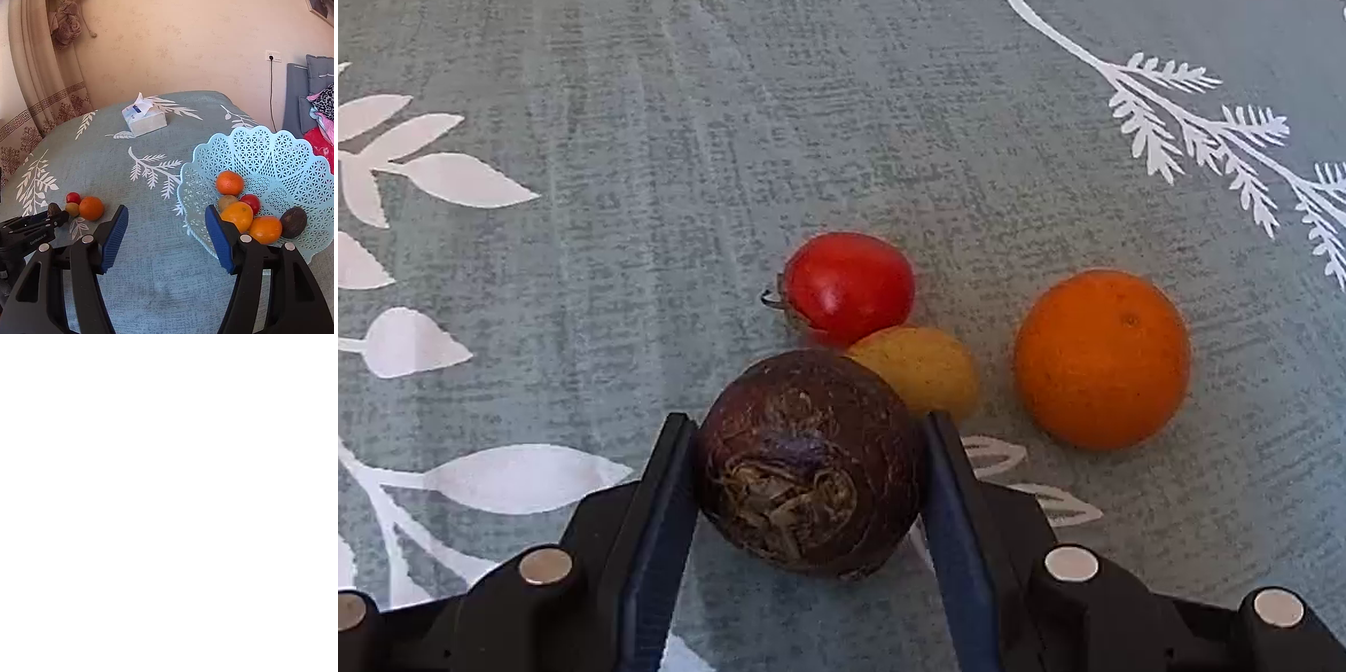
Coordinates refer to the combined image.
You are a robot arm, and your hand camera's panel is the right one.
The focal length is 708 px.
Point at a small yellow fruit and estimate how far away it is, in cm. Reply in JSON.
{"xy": [921, 370], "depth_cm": 13.1}
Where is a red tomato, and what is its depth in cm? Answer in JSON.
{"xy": [850, 289], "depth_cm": 14.1}
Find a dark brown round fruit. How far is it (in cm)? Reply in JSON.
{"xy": [808, 465], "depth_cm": 10.1}
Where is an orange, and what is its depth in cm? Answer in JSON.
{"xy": [1102, 359], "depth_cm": 12.8}
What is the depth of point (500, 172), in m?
0.177
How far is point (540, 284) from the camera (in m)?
0.157
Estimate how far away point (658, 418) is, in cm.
13.9
